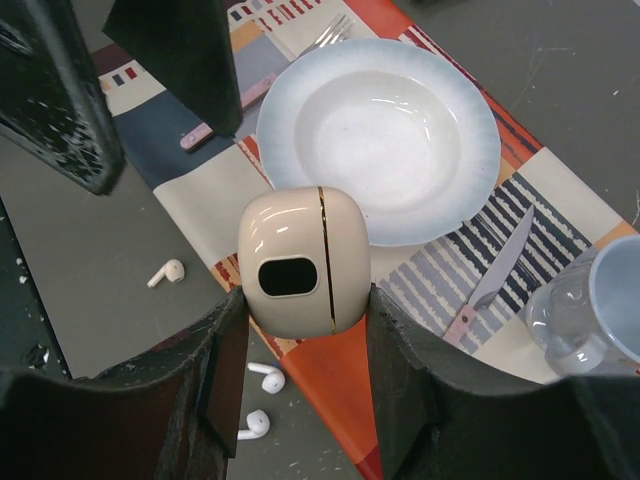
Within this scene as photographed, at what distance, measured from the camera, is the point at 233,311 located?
11.5cm

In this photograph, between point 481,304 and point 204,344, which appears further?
point 481,304

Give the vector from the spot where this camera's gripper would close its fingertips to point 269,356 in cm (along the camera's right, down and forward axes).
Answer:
(-3.6, 6.9, 16.0)

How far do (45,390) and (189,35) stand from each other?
0.574ft

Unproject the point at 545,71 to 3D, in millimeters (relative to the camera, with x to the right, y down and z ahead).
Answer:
(244, -185, 419)

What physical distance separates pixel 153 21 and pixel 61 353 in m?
0.258

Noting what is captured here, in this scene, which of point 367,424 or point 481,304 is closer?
point 367,424

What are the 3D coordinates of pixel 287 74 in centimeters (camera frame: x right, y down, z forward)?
(-2.9, -15.1, 34.9)

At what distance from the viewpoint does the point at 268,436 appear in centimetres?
29.1

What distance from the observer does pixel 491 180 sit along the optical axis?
0.323 metres

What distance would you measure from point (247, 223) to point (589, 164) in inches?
15.49

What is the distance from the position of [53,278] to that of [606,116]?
55.0cm

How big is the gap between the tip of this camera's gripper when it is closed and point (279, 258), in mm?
30

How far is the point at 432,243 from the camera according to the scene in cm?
34.4

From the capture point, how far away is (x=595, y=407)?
33 millimetres

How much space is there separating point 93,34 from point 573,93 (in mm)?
508

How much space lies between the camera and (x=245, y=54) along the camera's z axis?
0.402m

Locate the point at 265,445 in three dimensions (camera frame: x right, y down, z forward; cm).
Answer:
(-4.0, 15.0, 28.9)

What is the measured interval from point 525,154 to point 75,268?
0.410 meters

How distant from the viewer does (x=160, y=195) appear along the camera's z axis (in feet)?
1.130

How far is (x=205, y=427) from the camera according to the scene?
82 mm

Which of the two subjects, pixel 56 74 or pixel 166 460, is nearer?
pixel 166 460

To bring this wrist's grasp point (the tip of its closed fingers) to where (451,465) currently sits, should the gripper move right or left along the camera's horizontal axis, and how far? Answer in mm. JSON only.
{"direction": "right", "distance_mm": 25}

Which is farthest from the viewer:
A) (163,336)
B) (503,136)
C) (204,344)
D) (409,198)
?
(503,136)

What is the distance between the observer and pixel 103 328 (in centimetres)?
31.0

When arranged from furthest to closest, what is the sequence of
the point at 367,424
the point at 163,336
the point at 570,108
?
the point at 570,108 > the point at 163,336 > the point at 367,424

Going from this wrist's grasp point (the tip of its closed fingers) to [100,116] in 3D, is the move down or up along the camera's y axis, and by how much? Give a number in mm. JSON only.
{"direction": "up", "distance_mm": 53}
